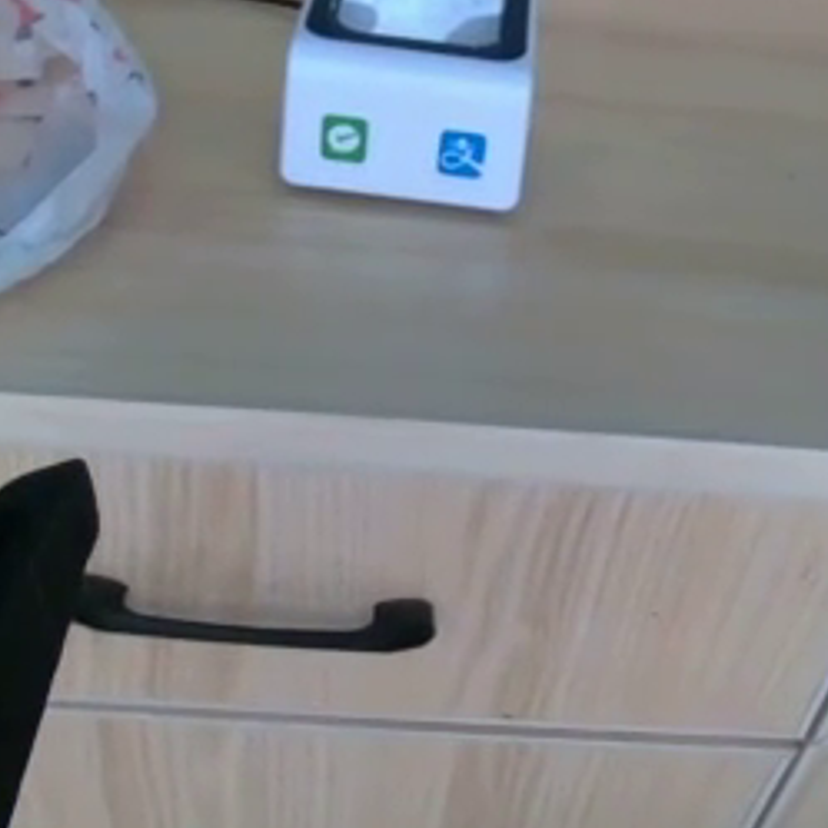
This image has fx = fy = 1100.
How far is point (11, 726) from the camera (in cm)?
10.4
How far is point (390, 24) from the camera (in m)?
0.422
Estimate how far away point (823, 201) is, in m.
0.484
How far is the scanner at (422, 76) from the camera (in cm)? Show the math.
True span ≈ 9.1 cm
Endpoints: (286, 59), (533, 91)
Span in the image = sqrt((533 - 286)^2 + (91 - 59)^2) = 249 px
Depth = focal length * true span / span in the image = 1100 * 9.1 / 249 = 40.2 cm
